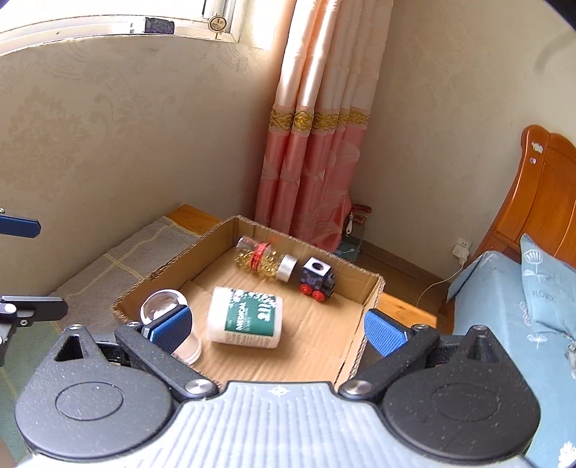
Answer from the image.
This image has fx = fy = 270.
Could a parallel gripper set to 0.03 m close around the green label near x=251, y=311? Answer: no
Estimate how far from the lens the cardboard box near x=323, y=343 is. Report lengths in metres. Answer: 0.331 m
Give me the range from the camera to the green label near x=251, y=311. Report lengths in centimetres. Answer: 29.6 cm
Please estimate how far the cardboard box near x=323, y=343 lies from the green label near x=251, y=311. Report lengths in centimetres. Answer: 10.9 cm
